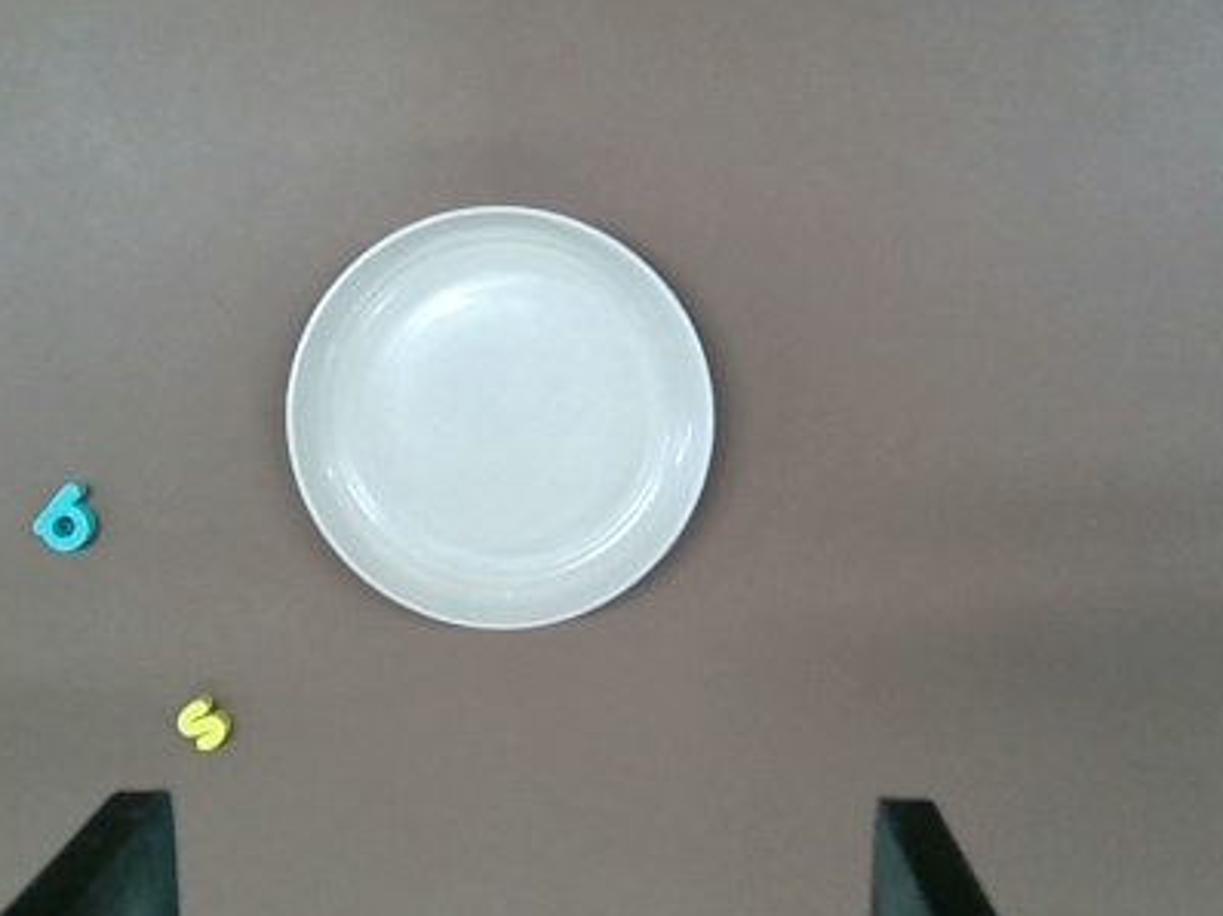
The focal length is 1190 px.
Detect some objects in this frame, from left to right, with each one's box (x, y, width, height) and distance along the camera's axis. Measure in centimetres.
1. yellow letter: [178, 695, 52, 58], 59.2 cm
2. white plate: [286, 206, 427, 421], 57.2 cm

